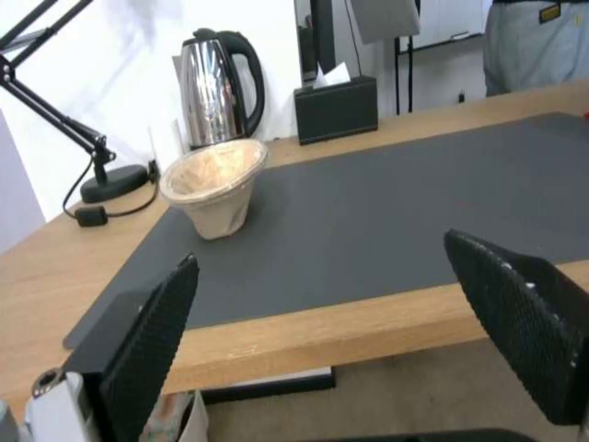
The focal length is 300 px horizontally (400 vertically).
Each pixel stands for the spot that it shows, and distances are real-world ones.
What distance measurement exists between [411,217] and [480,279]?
0.262 meters

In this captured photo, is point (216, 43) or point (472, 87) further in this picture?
point (472, 87)

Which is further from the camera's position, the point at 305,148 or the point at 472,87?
the point at 472,87

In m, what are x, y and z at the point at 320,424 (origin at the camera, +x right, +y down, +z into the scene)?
(0.097, 0.525, 1.065)

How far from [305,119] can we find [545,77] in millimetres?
821

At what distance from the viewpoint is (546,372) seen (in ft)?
0.248

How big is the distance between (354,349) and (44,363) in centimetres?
26.6

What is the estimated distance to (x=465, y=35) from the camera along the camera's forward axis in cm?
244.9

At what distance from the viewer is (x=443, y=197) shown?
1.241 ft

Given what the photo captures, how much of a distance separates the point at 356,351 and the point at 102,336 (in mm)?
180

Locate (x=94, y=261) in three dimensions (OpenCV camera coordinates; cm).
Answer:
(-27.3, 3.5, 41.0)

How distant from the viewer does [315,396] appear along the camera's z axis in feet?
3.790

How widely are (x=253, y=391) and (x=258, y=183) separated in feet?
2.764

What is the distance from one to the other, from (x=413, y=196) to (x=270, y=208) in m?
0.199

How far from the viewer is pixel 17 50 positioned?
57.2 cm

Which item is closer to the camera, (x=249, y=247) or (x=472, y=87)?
(x=249, y=247)

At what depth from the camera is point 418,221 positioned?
340mm

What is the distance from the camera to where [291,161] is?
639 millimetres

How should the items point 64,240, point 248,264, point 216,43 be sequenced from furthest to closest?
point 216,43
point 64,240
point 248,264

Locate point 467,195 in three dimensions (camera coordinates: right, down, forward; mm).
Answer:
(216, -29, 370)

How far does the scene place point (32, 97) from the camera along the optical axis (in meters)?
0.606

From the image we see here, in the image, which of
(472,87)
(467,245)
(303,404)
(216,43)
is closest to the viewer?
(467,245)

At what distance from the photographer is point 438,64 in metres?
2.663
